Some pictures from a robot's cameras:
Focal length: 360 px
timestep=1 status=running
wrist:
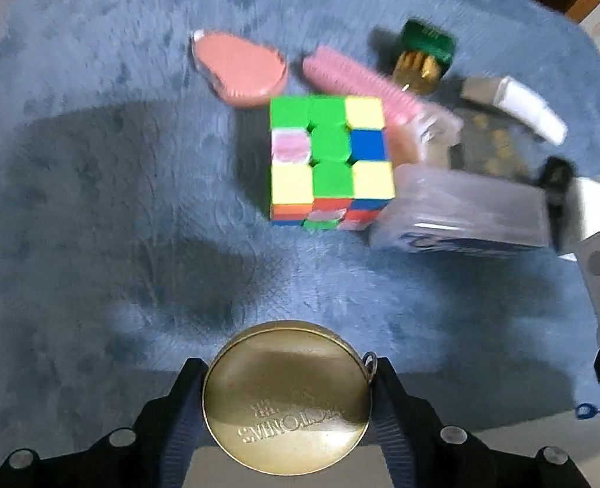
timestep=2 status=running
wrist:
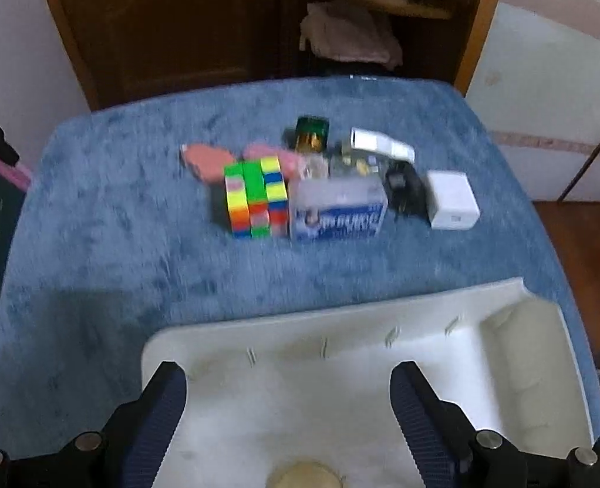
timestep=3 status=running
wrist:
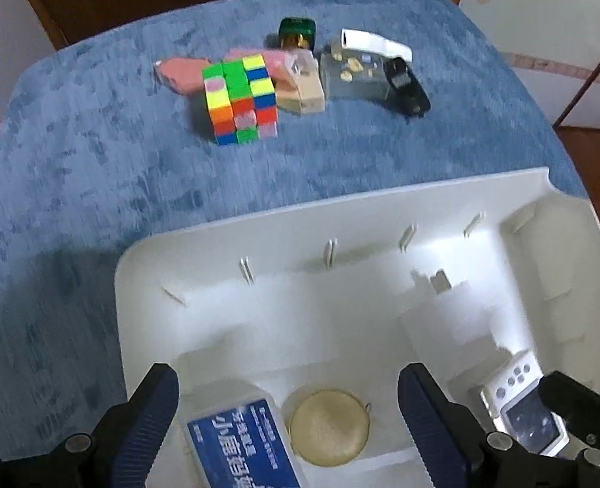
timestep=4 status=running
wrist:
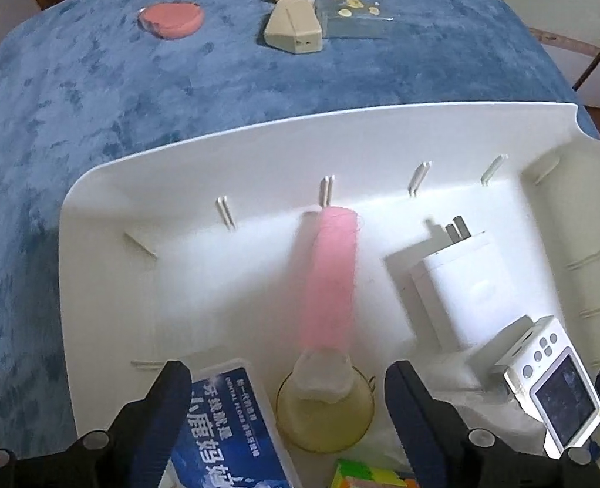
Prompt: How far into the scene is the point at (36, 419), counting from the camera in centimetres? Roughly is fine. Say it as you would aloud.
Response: eighteen centimetres

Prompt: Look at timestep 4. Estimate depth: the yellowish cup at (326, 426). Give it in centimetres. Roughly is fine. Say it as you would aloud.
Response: seventeen centimetres

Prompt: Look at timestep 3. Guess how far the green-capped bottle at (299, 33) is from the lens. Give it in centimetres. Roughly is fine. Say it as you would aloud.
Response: thirty-three centimetres

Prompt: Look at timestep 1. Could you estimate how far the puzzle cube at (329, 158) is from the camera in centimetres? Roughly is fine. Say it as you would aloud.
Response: fifteen centimetres

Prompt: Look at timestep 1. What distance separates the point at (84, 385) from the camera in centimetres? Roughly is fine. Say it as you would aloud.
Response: seventeen centimetres

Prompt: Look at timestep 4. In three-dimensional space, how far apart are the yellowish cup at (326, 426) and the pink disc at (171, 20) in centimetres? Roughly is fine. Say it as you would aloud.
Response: thirty-four centimetres

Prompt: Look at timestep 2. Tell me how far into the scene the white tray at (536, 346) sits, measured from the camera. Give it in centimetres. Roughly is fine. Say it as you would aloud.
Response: twenty-five centimetres

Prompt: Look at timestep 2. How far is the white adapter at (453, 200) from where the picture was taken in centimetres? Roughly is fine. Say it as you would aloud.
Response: thirty-five centimetres

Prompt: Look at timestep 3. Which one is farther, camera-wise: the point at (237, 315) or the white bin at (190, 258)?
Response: the point at (237, 315)

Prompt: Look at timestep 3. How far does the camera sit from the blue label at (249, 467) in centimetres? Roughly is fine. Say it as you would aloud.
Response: eighteen centimetres

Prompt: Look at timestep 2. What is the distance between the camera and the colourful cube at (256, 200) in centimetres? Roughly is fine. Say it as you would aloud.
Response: thirty-two centimetres

